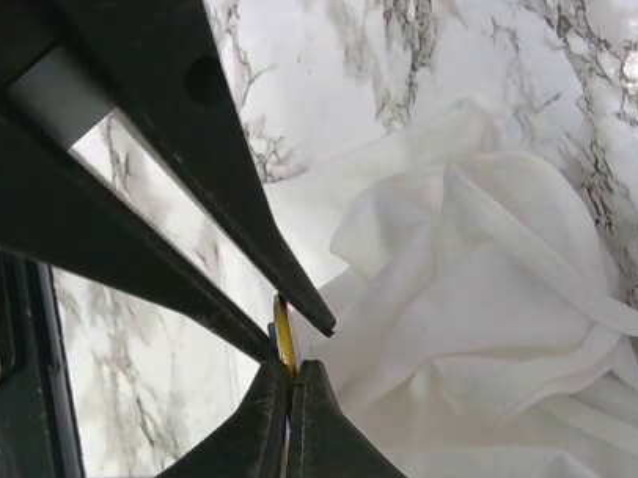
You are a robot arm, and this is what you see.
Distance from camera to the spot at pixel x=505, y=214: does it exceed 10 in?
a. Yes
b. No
b
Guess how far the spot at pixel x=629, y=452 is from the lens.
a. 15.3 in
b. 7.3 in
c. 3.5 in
b
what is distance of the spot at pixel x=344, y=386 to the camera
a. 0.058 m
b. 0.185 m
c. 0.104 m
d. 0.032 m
b
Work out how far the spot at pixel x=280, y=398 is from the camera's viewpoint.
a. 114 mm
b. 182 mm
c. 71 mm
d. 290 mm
a
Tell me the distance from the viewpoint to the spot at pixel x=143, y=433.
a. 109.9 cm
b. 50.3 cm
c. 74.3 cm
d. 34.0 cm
d
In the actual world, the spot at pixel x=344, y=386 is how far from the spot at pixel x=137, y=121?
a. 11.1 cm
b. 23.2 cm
a
